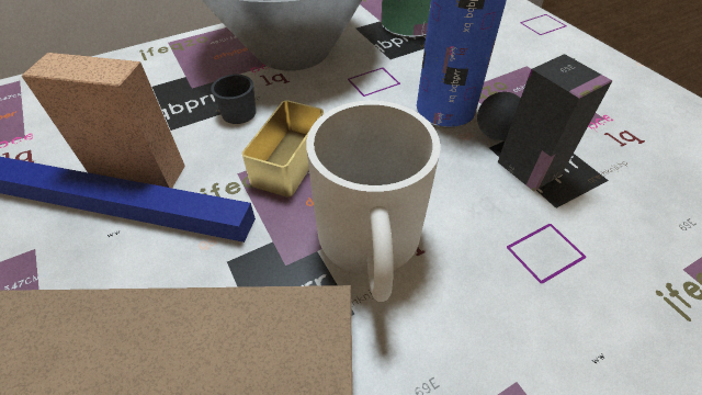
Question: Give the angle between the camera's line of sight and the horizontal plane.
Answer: ~50°

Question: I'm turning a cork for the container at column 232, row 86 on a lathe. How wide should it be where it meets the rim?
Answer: ~0.03 meters

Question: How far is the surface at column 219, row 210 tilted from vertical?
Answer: ~90°

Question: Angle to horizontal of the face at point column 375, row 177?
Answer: ~89°

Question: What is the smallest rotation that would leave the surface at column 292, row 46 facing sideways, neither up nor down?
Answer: ~30°

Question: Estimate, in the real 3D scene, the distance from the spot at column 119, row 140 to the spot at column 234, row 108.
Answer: ~0.10 meters

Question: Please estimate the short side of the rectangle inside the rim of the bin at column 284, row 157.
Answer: ~0.03 meters

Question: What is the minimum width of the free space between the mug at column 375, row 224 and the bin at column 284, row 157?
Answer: ~0.03 meters

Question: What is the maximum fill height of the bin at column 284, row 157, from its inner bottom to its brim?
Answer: ~0.03 meters

